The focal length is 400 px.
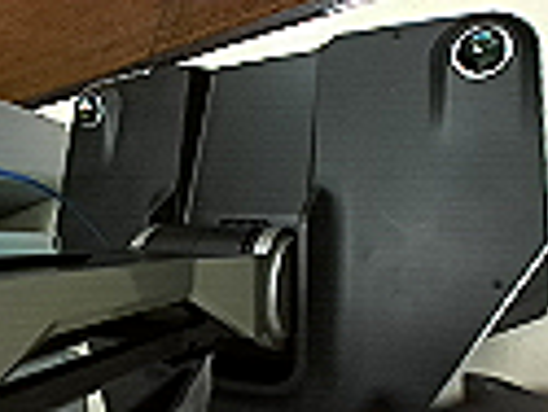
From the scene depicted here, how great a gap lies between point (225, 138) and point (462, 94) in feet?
0.983

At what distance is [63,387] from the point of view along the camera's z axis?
0.714 feet

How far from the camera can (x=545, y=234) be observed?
0.360 meters

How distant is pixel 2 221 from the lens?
2.984ft

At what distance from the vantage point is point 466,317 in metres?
0.372

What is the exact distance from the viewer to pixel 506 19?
15.73 inches

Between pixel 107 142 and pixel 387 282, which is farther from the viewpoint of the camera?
pixel 107 142

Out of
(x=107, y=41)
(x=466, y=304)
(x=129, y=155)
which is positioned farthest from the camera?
(x=107, y=41)

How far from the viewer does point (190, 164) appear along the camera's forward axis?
548 mm

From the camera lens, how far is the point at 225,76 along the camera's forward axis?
0.579 m

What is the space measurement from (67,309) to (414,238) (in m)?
0.317

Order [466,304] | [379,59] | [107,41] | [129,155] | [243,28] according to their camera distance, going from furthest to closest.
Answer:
[107,41], [243,28], [129,155], [379,59], [466,304]

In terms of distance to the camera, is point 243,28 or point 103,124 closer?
point 103,124

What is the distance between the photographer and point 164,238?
0.400 meters

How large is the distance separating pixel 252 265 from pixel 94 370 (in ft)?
0.467

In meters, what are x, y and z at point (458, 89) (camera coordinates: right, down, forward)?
(0.190, -0.120, 0.408)

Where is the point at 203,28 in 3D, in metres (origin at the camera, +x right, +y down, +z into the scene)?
(-0.159, -0.404, 0.899)

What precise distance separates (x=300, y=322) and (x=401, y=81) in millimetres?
280

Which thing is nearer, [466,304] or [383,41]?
[466,304]

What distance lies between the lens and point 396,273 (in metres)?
0.400

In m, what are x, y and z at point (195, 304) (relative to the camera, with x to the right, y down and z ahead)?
(-0.061, 0.076, 0.305)

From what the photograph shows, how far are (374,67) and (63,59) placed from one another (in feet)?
3.241

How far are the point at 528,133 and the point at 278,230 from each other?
25.7cm
